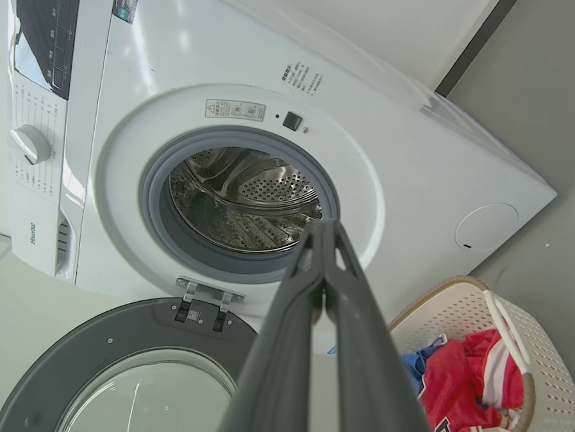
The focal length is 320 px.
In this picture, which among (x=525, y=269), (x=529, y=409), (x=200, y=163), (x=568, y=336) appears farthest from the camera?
(x=200, y=163)

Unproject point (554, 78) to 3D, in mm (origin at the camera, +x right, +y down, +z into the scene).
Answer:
(571, -296, 606)

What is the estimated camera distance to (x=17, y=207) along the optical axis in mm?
589

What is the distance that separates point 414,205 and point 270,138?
10.16 inches

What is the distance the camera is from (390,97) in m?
0.41

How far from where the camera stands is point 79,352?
1.820ft

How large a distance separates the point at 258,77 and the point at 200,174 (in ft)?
2.04

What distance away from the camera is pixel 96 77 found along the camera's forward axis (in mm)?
424

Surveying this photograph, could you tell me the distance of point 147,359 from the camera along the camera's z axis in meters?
0.58

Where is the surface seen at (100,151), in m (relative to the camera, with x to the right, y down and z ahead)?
(-0.276, -0.097, 0.489)

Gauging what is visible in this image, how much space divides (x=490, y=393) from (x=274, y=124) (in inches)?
21.19

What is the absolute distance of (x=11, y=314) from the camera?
1201mm

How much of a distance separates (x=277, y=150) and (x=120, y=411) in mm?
495

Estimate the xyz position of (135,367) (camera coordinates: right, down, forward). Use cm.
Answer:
(-26.1, 26.1, 56.7)

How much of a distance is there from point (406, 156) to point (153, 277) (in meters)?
0.54

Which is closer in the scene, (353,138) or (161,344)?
(353,138)

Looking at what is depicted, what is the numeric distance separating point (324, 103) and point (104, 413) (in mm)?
591

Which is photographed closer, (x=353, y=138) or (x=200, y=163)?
(x=353, y=138)

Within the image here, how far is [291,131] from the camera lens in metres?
0.46

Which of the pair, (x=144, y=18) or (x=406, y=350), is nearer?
(x=144, y=18)

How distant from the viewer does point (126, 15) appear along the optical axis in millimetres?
375

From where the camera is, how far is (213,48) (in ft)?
1.26

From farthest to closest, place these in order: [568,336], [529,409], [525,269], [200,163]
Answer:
[200,163], [525,269], [568,336], [529,409]
